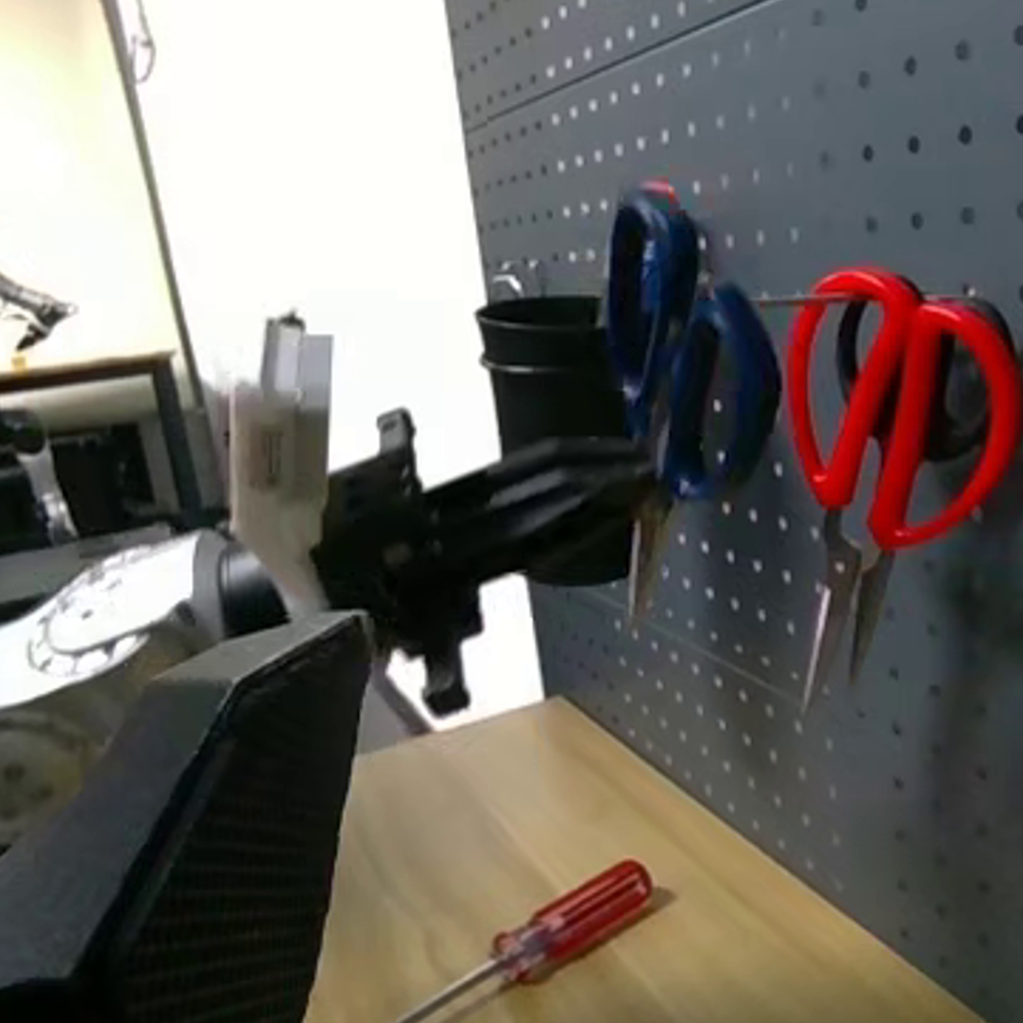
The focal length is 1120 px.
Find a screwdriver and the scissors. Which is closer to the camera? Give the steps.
Screwdriver: pixel (565, 928), depth ~ 52.9 cm
Scissors: pixel (899, 389), depth ~ 35.4 cm
Compare the depths: 35.4 < 52.9
Answer: scissors
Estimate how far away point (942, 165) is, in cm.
34.6
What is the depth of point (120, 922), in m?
0.060
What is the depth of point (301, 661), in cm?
8.6
